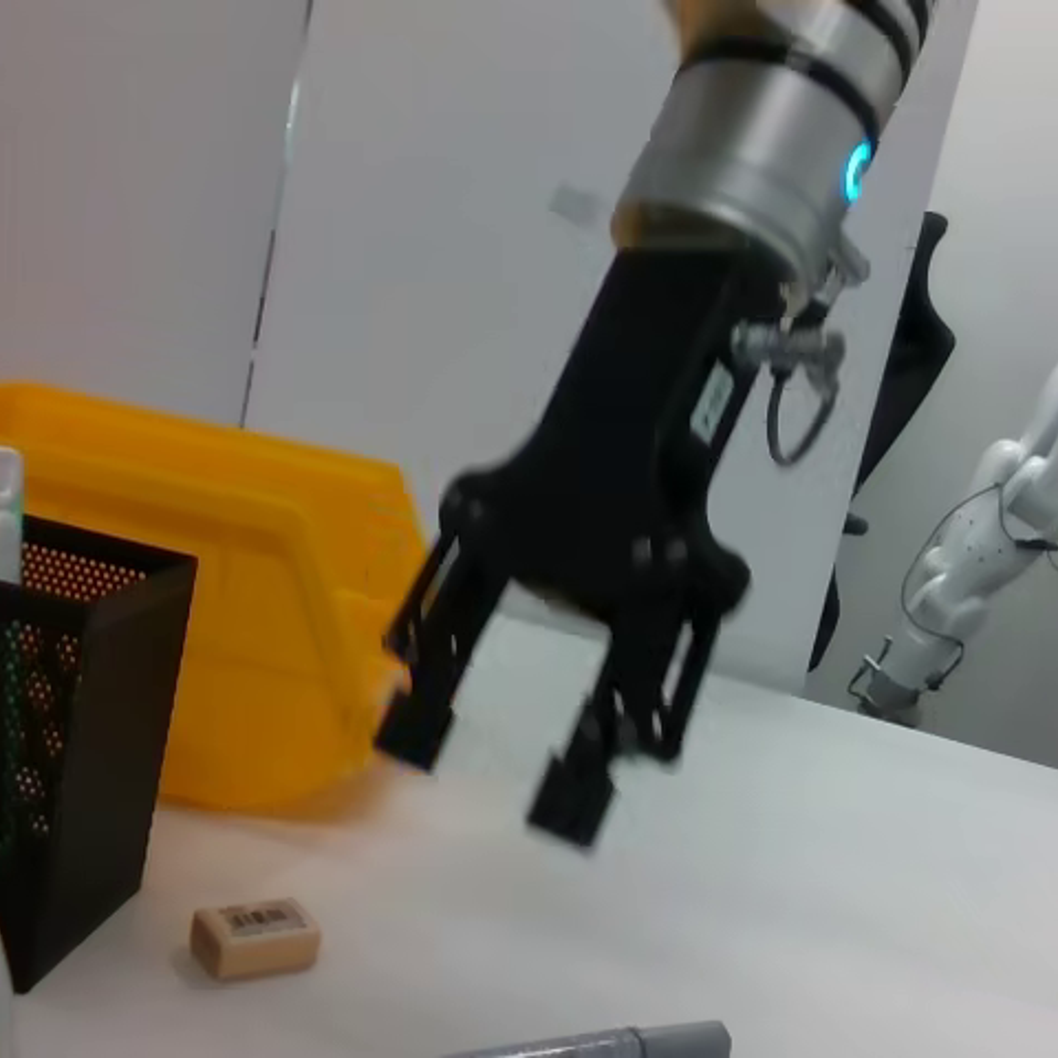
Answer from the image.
The camera is separated from the eraser by 38.6 cm.
From one end to the other, the eraser is roughly 3.8 cm.
The true width of the eraser is 2.1 cm.
